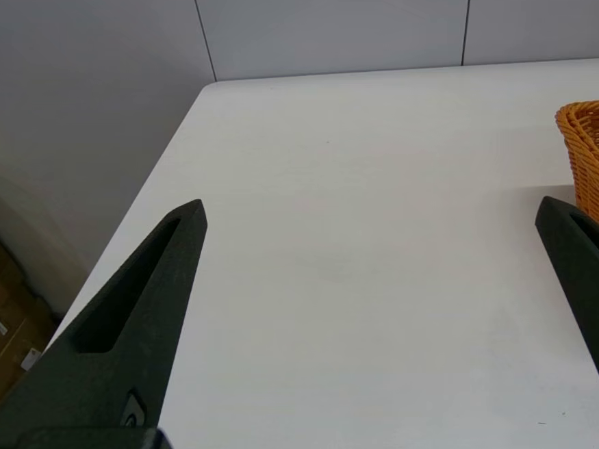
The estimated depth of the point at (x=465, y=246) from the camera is 39.0 centimeters.
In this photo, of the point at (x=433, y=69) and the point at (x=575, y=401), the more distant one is the point at (x=433, y=69).
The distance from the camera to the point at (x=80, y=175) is 89.9 centimeters.
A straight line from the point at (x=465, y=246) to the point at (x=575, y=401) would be 15.8 centimeters long.
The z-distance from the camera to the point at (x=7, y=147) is 87.1 centimeters.
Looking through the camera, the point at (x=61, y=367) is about 7.3 centimeters away.
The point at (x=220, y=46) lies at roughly 71.6 centimeters from the camera.
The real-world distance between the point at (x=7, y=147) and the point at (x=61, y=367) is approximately 95.5 centimeters.
